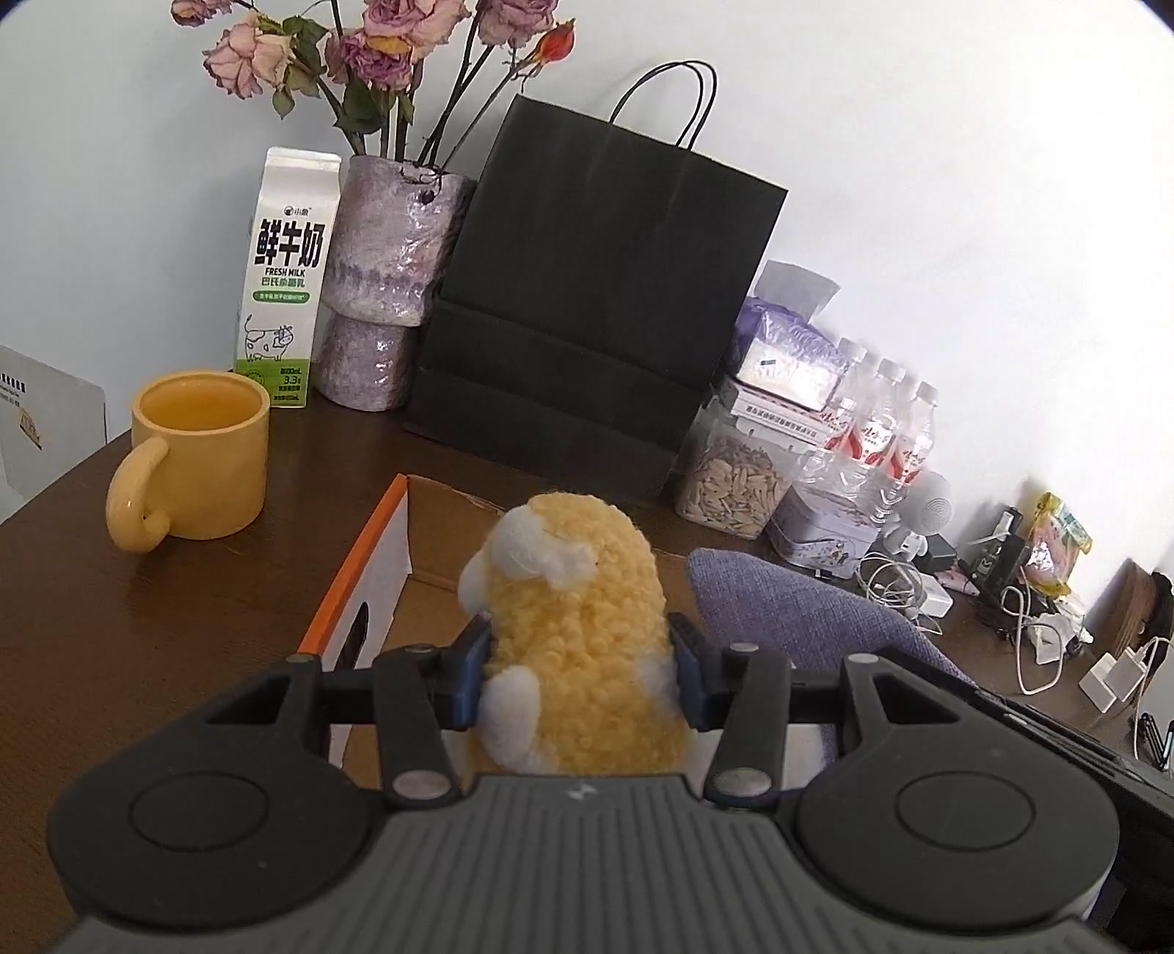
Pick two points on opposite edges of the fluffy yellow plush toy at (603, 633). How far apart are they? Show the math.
True span ≈ 4.3 cm
Endpoints: (490, 649), (667, 625)
Span in the image = √((667 - 490)² + (649 - 625)²) = 179 px
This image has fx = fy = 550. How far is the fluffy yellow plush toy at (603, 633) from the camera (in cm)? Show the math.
Distance from the camera = focal length × true span / span in the image = 550 × 4.3 / 179 = 13.2 cm
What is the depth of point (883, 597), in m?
0.535
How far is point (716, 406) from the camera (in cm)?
47.9
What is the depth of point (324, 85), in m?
0.333
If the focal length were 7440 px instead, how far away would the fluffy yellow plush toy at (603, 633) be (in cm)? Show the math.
Distance from the camera = focal length × true span / span in the image = 7440 × 4.3 / 179 = 178.7 cm
